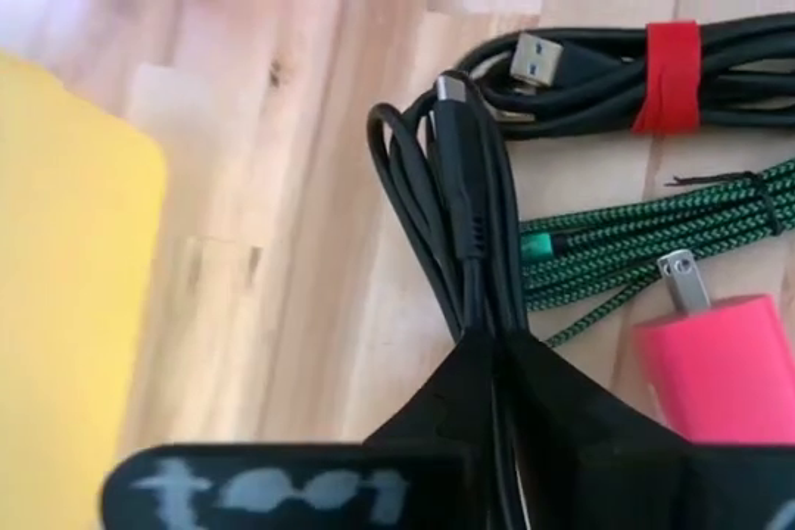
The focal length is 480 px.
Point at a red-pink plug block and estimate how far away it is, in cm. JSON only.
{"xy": [723, 373], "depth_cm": 11.3}
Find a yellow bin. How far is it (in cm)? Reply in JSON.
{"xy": [75, 168], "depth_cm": 16.0}
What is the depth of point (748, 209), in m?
0.14
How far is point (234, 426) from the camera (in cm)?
18.2
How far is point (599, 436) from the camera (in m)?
0.06
